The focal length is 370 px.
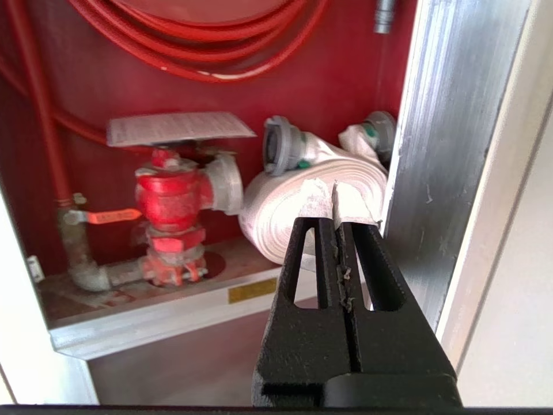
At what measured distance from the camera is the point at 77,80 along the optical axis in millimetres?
590

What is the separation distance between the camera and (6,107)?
0.565 meters

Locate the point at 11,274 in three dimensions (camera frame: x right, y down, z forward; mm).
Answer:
(-346, 88, 505)

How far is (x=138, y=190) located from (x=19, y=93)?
210 millimetres

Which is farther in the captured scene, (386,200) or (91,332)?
(386,200)

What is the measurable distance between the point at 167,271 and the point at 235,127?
27.7cm

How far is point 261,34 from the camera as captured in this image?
0.590 metres

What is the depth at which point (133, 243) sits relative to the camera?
0.743 m

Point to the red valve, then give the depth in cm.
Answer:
[170, 198], 59.6 cm

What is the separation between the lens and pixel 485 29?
48.4 centimetres

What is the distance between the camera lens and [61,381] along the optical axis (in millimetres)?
602

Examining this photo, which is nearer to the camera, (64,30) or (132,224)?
(64,30)

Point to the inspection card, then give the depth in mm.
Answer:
(177, 128), 569 mm

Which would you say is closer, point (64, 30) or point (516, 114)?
point (516, 114)

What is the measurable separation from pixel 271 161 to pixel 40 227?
0.415 metres

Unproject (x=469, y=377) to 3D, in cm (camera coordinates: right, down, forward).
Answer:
(38.4, 33.7, 71.3)

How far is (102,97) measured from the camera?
612 millimetres

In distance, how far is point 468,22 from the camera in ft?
1.653

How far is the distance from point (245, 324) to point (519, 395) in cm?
49.6
